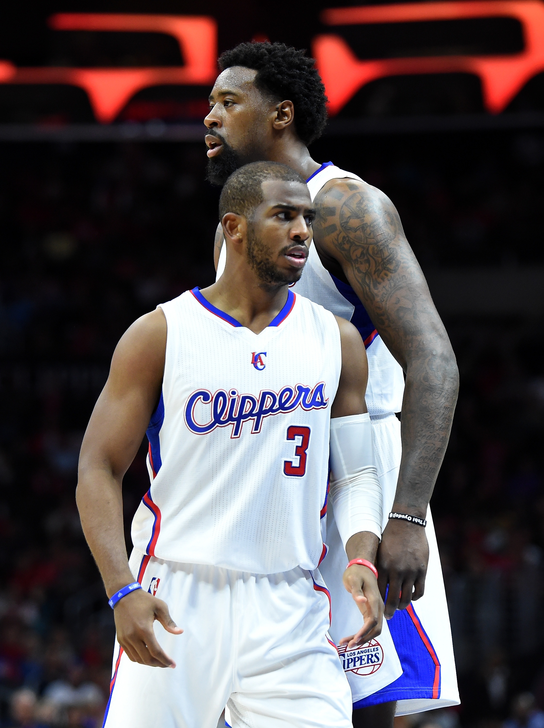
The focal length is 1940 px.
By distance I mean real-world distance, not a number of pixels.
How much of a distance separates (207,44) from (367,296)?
19.0 meters

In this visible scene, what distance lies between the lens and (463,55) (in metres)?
23.3

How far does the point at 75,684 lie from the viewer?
1856 centimetres

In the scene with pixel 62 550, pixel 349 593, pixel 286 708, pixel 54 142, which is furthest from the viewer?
pixel 54 142

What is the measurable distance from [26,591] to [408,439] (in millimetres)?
17316

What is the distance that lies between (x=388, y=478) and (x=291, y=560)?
0.94 meters

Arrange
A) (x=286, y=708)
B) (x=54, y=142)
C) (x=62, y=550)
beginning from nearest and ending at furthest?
(x=286, y=708), (x=62, y=550), (x=54, y=142)

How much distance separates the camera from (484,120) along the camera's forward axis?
28125 millimetres

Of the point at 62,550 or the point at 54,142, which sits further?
the point at 54,142

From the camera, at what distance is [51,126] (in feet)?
88.2

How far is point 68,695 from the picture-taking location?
18.4m

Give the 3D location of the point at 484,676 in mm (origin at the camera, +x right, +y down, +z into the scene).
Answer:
(2048, 3009, 18672)

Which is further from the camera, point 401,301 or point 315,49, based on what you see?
point 315,49

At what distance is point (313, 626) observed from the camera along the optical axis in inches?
204

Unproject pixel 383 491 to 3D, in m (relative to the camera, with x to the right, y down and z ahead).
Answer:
(0.34, 0.40, 6.02)

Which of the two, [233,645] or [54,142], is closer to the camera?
[233,645]

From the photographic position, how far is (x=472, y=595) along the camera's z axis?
2023 cm

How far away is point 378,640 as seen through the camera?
5.86 meters

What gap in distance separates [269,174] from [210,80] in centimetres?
1936

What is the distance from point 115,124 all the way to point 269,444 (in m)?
21.5

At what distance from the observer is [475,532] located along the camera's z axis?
75.4ft

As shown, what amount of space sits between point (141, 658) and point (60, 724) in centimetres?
1309

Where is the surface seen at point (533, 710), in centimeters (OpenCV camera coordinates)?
(241, 319, 1791)
